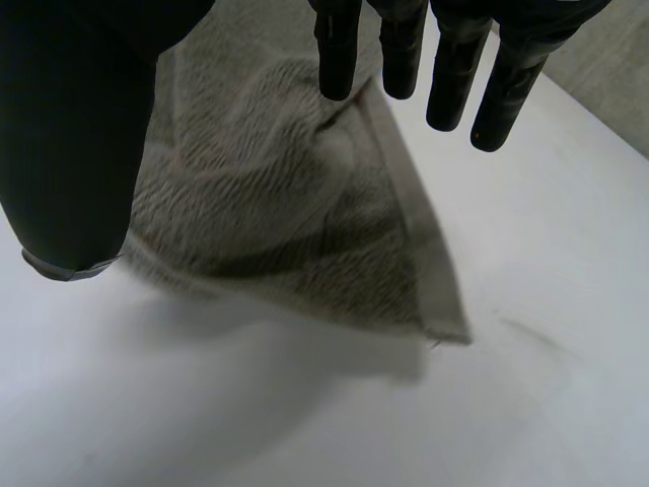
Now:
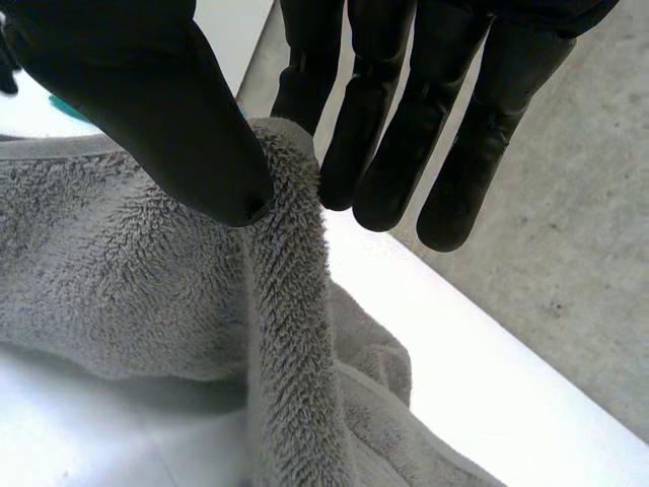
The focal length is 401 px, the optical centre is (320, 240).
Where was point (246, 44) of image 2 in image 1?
out of view
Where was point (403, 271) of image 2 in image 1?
[550, 99]
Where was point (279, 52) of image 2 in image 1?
out of view
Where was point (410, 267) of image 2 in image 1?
[557, 98]
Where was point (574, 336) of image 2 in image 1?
out of view
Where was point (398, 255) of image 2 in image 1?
[544, 85]
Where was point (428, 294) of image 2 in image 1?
[578, 123]
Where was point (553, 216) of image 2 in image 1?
out of view
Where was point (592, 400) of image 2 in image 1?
out of view
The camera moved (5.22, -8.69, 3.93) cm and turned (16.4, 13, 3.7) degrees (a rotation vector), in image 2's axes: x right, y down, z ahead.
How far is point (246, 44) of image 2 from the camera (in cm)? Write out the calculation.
Same point in image 1: out of view, so can't triangulate
Estimated depth ≈ 86.5 cm
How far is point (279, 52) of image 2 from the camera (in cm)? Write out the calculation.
Same point in image 1: out of view, so can't triangulate
Estimated depth ≈ 86.3 cm
